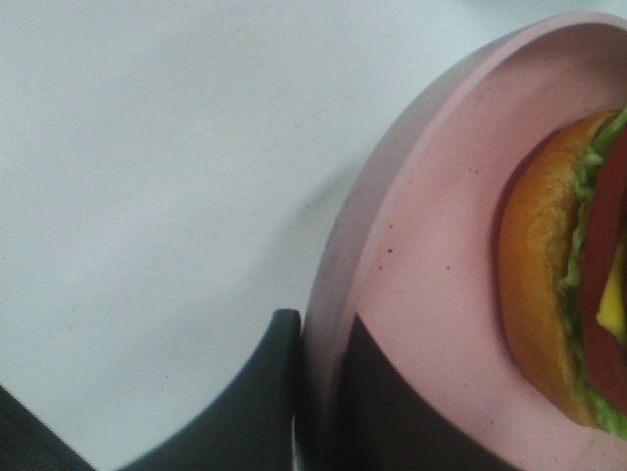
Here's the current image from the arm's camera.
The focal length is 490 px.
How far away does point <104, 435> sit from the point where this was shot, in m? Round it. 0.23 m.
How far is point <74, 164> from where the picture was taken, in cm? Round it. It's roughly 22 cm from the lens.
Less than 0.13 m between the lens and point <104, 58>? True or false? false
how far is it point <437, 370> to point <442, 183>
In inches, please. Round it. Roughly 2 in.
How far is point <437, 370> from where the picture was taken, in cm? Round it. That's 14 cm.
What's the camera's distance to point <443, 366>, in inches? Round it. I'd say 6 in.
